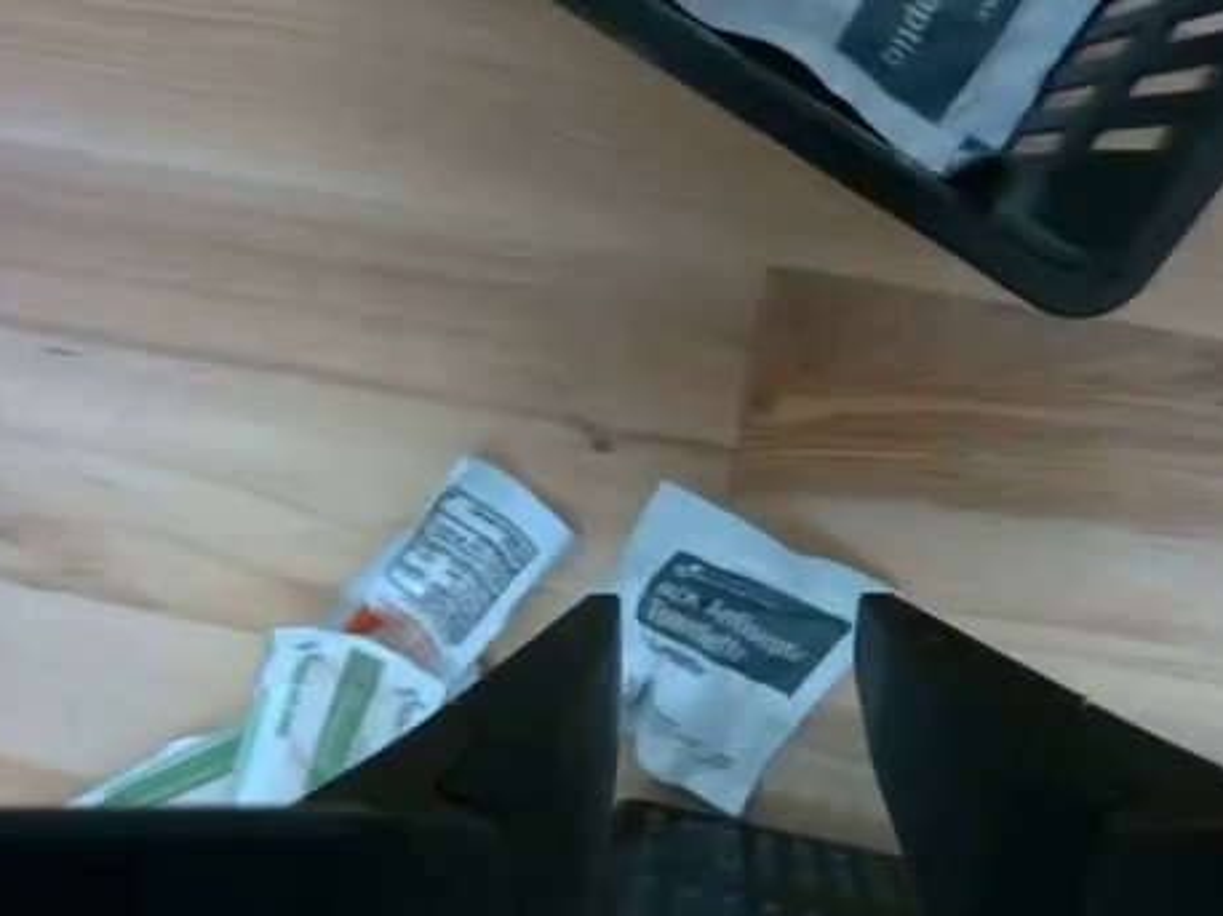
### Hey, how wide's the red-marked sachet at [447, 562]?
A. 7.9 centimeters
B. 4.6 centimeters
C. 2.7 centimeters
C

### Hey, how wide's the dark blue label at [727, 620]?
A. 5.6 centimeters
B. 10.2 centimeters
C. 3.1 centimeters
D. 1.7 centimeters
D

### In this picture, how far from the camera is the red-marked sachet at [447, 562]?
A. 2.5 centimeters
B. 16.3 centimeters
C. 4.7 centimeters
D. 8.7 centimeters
B

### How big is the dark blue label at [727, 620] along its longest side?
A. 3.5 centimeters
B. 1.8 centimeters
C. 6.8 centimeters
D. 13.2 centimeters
A

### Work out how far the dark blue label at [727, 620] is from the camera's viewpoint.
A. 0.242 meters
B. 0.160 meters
B

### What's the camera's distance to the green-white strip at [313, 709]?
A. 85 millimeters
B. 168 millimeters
B

